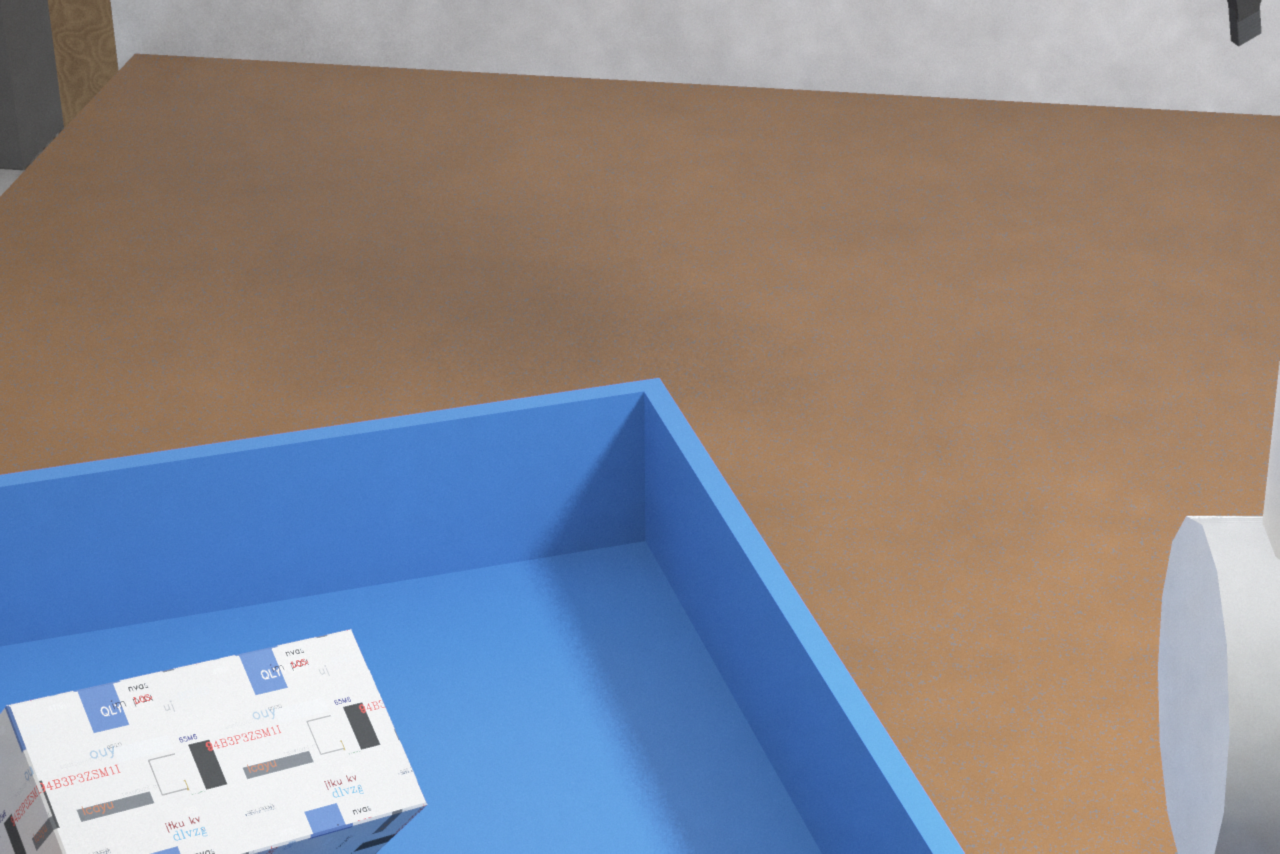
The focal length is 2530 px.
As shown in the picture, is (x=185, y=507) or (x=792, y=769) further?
(x=185, y=507)

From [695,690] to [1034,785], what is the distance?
13.5 centimetres

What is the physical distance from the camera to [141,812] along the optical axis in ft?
2.480

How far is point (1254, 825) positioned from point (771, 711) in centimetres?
30.6

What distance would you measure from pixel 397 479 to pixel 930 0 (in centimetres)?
59.7

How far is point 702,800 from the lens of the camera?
913mm

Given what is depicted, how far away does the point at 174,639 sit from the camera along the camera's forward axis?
3.302 ft

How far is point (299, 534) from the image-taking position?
3.340ft

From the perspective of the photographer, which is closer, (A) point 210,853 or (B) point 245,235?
(A) point 210,853

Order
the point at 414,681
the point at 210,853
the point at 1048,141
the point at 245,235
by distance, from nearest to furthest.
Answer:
the point at 210,853
the point at 414,681
the point at 245,235
the point at 1048,141

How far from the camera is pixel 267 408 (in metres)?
1.178

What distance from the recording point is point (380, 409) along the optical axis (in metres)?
1.177

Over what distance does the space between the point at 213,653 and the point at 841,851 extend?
0.278 m

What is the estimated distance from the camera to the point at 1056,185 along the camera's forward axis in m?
1.393

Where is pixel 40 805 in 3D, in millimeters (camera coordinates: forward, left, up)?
(744, 176, -111)

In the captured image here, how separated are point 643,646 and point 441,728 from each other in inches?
3.67

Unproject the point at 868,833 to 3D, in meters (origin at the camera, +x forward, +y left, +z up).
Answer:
(0.832, -0.075, -0.134)

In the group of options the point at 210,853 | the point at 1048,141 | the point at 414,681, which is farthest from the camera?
the point at 1048,141

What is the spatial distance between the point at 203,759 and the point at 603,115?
2.539ft

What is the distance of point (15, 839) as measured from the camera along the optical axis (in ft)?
2.496

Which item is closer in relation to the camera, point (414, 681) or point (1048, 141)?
point (414, 681)

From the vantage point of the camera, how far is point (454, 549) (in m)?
1.043

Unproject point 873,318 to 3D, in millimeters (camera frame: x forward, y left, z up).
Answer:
(1254, -116, 54)
